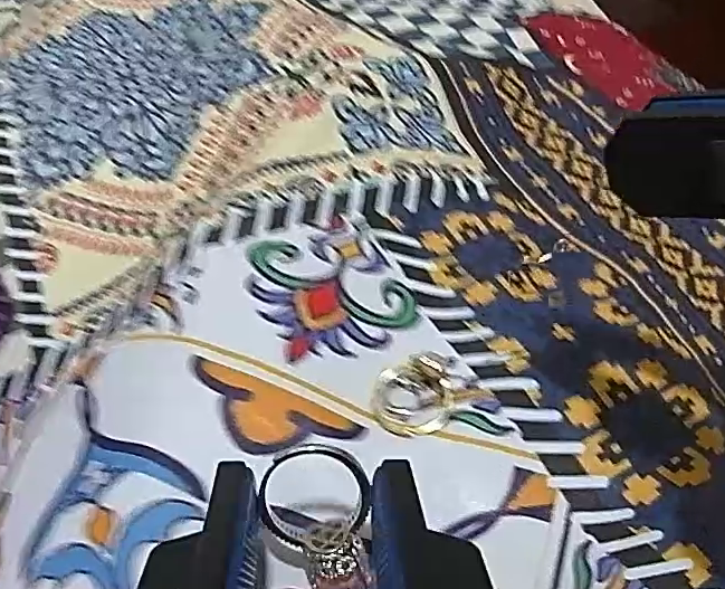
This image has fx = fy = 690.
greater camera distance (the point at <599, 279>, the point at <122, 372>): the point at <599, 279>
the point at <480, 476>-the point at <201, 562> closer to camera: the point at <201, 562>
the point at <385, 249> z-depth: 0.20 meters
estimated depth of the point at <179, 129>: 0.25 meters
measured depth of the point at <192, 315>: 0.17 meters
